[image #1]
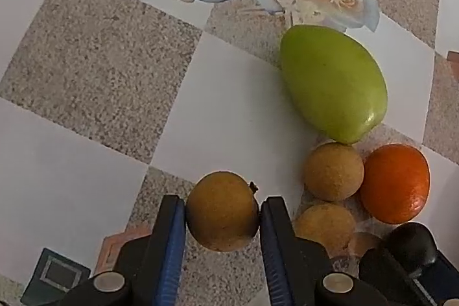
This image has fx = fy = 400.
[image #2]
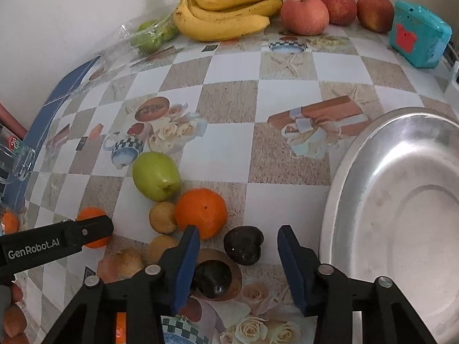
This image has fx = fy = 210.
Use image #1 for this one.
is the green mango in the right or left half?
Right
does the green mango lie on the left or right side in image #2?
Left
